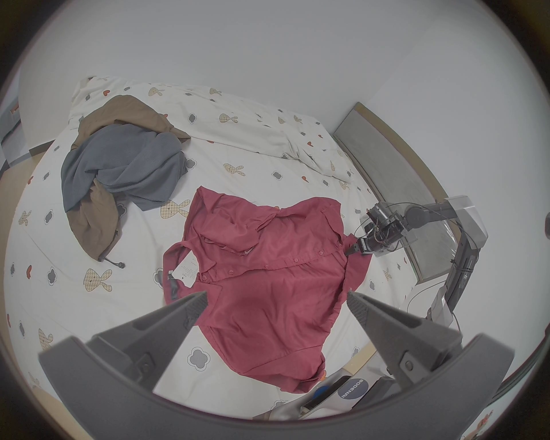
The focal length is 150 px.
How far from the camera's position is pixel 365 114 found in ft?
3.23

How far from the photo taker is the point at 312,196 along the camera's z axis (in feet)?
2.02

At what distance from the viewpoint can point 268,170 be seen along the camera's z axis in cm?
58.6

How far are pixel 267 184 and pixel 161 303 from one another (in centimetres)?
47.6

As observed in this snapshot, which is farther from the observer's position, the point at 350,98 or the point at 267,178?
the point at 350,98

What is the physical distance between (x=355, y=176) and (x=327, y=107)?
64.4 cm

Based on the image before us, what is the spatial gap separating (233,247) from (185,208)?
176 millimetres

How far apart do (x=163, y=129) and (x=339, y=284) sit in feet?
2.24

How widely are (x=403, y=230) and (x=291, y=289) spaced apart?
0.34m

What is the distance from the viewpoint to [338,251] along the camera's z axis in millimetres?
497

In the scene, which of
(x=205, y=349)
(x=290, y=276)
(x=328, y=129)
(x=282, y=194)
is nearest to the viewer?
(x=205, y=349)

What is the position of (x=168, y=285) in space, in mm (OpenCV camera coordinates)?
(-208, 126, 236)

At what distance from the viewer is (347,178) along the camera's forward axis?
79.9 centimetres

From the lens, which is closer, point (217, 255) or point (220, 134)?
point (217, 255)

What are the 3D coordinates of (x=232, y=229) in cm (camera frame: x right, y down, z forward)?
(-9.4, 1.9, 32.7)

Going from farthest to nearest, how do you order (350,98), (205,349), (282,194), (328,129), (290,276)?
(328,129)
(350,98)
(282,194)
(290,276)
(205,349)

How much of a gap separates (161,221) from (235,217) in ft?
0.62

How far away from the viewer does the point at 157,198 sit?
316 millimetres

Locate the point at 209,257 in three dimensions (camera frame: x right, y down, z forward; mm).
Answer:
(-149, 84, 316)

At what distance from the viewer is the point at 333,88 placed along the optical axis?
87.3cm

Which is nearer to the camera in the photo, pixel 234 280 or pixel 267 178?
pixel 234 280

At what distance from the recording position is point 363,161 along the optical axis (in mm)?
1064

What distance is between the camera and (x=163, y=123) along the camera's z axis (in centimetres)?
30.4
